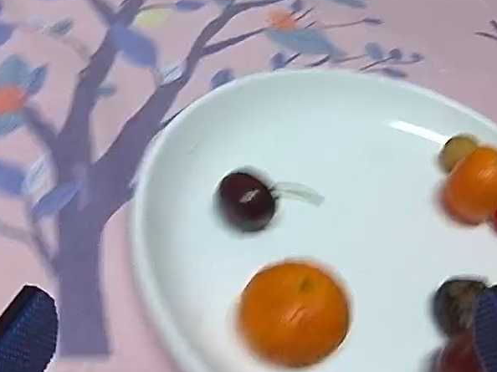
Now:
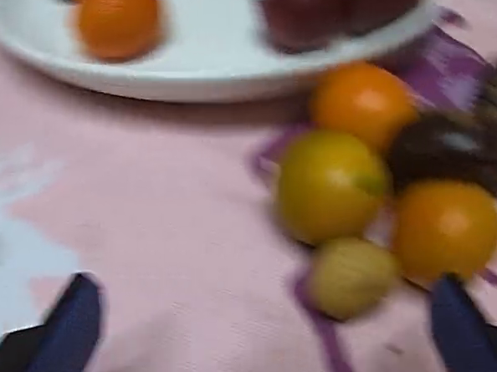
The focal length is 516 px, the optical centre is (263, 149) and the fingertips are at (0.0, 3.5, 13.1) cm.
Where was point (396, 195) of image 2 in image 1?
out of view
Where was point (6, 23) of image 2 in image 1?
[152, 252]
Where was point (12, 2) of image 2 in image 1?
[164, 218]
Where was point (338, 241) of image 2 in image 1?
out of view
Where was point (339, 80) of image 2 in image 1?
out of view
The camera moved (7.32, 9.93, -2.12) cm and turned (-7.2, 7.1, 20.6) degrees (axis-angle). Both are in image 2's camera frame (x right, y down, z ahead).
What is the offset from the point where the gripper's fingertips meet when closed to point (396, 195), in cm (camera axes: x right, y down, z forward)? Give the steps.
Match in image 1: out of view, so can't triangulate
Depth: about 16.4 cm
Right of the camera = (x - centre x) * depth / focal length = (396 - 263) * 16.4 / 516 = 4.2 cm
Down from the camera = (y - centre y) * depth / focal length = (195 - 149) * 16.4 / 516 = 1.5 cm
From the fingertips = (right, down, depth) - fingertips = (4.2, 1.5, 16.4) - (0.0, 3.5, 13.1) = (4.2, -2.0, 3.3) cm
Between the fingers? no
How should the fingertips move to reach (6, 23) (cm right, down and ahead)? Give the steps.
Match in image 1: (152, 252)
Lens distortion: too large to triangulate
Depth: about 22.3 cm
Right of the camera: about -12.5 cm
Down from the camera: about -6.1 cm
From the fingertips = (right, down, depth) - fingertips = (-12.5, -6.1, 22.3) - (0.0, 3.5, 13.1) = (-12.5, -9.6, 9.2) cm
Between the fingers? no
